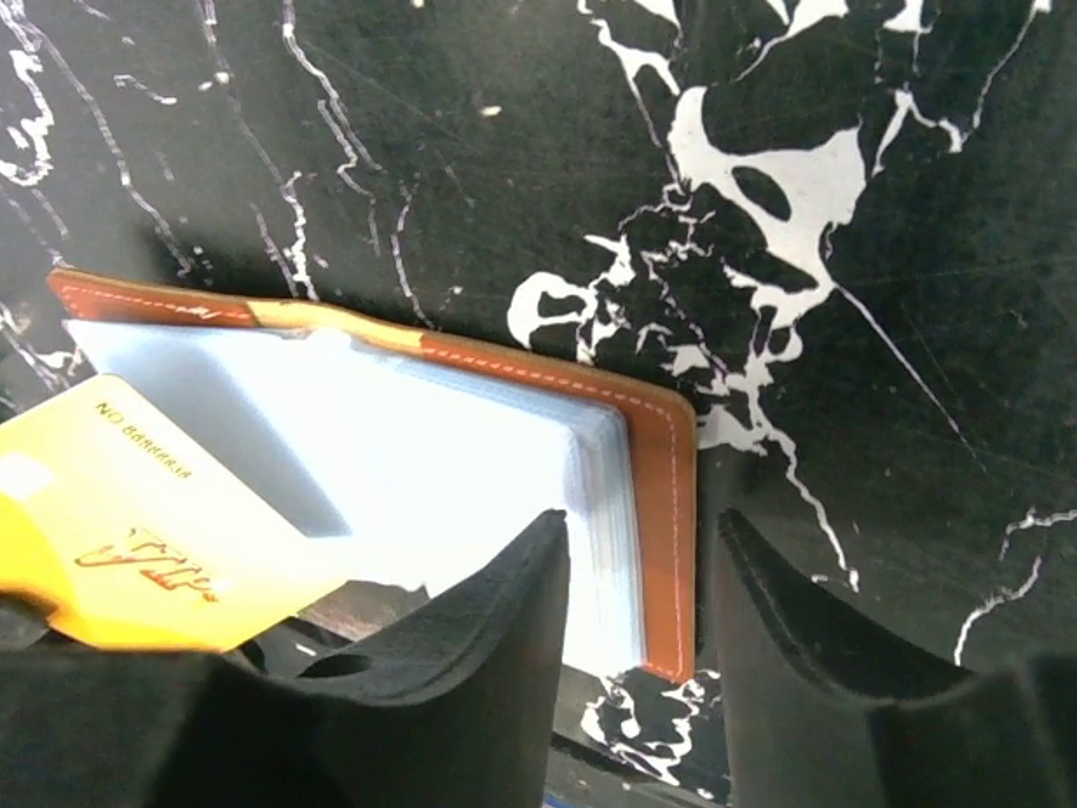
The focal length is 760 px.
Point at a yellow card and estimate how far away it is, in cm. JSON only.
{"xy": [116, 524], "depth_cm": 16.8}
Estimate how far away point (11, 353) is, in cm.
25.1
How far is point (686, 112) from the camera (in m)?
0.102
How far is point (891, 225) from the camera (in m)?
0.101
